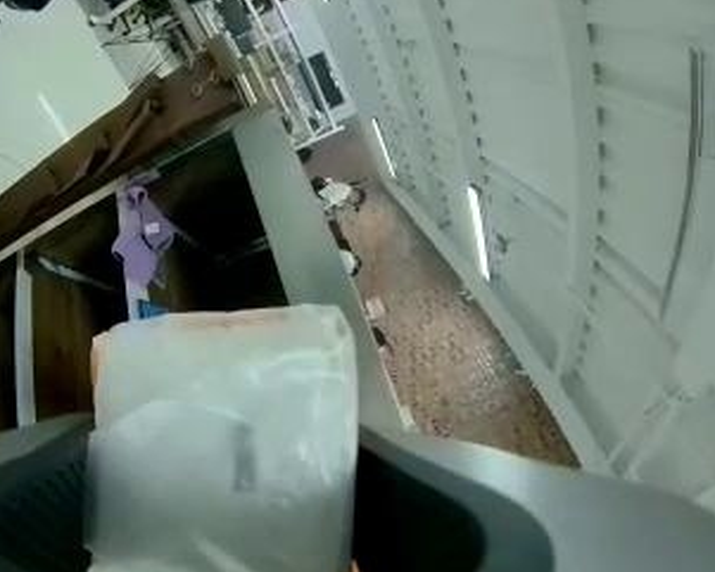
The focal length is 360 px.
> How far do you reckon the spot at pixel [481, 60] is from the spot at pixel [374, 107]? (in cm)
230.4 cm.
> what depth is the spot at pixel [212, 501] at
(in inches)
2.6 in.
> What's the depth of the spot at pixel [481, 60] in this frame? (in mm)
2802 mm.
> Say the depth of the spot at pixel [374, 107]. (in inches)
191.2 in.
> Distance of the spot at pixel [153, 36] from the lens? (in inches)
111.6 in.
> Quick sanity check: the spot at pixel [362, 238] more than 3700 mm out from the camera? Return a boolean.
True
